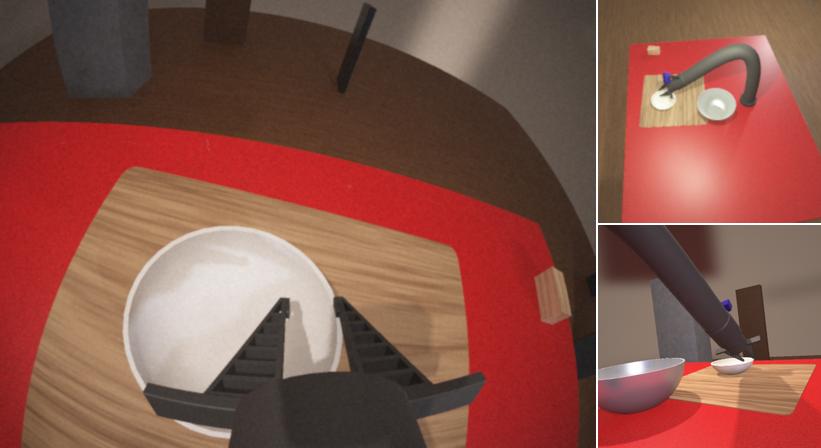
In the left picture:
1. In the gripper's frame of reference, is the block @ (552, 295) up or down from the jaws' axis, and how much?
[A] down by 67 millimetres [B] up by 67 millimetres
[A] down by 67 millimetres
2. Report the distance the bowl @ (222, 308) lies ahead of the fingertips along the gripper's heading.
10 millimetres
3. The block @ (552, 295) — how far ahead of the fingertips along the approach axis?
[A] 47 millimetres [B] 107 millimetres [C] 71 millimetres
[A] 47 millimetres
